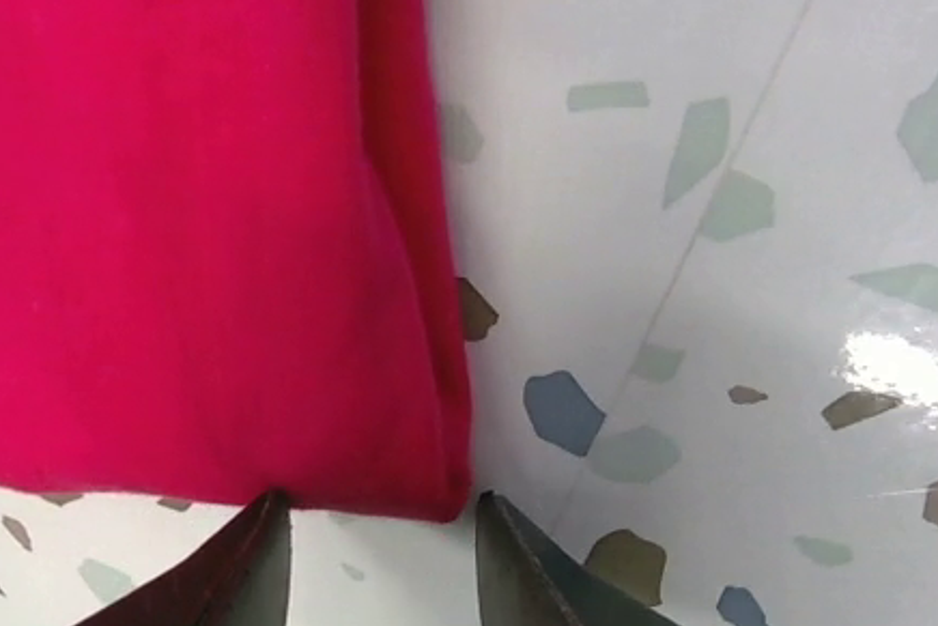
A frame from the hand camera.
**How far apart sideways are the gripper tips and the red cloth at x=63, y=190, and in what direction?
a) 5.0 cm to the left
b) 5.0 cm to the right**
a)

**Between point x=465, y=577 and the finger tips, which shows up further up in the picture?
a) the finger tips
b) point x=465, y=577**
a)

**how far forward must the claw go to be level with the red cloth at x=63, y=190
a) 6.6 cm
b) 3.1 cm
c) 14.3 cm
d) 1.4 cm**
b)

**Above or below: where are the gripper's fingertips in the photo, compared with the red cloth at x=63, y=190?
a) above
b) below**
b)

